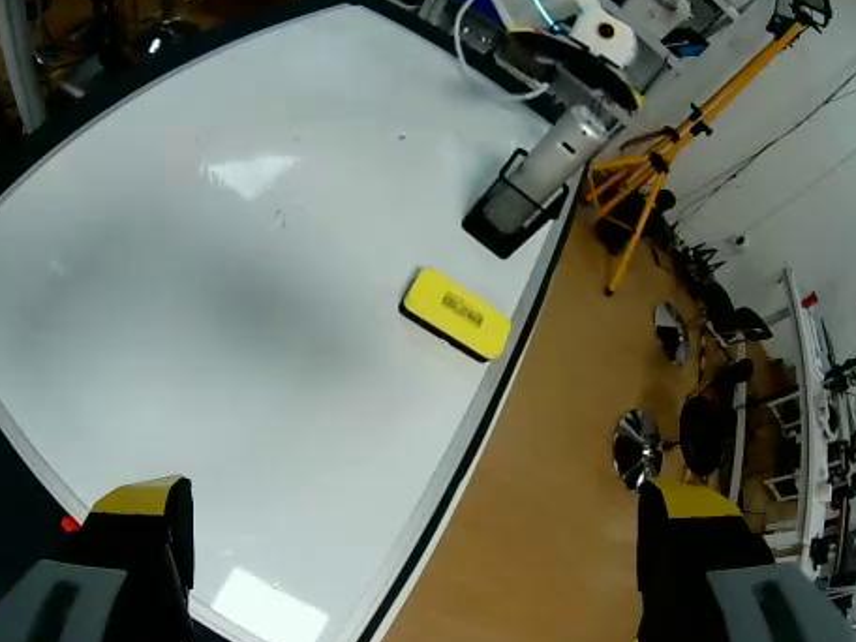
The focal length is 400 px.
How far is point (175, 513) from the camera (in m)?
0.079
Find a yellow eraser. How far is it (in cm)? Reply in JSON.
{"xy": [453, 314], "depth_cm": 38.3}
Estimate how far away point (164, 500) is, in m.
0.080
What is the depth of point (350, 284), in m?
0.383
